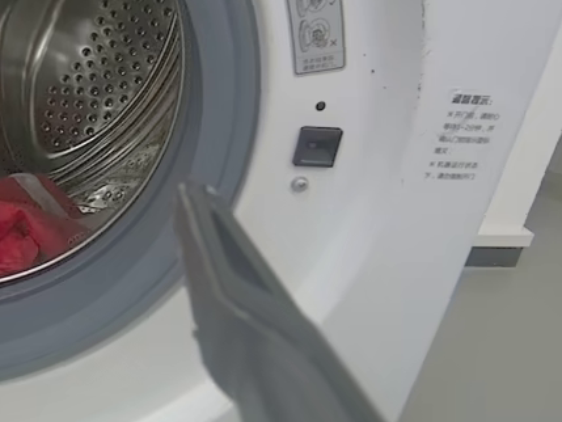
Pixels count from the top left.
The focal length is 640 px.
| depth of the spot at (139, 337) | 38.5 centimetres |
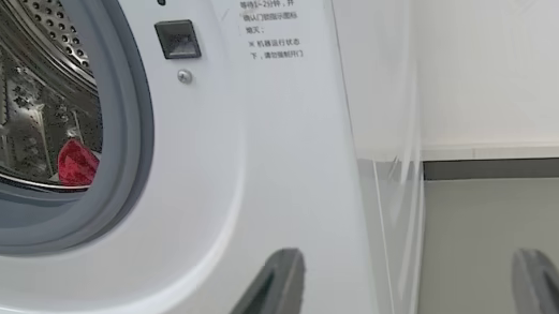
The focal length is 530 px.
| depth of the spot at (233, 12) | 30.2 centimetres |
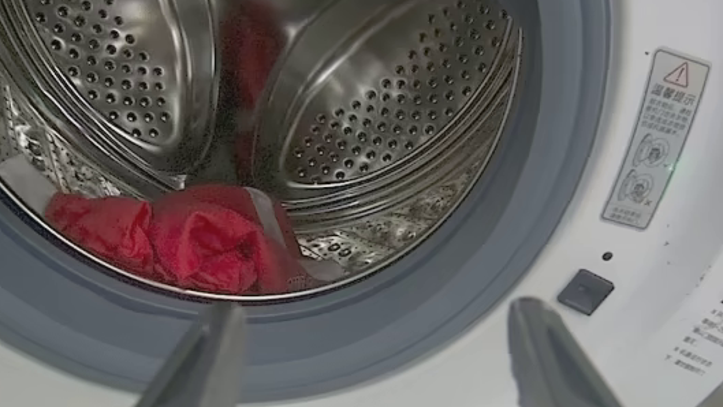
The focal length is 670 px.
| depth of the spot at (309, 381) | 35.8 centimetres |
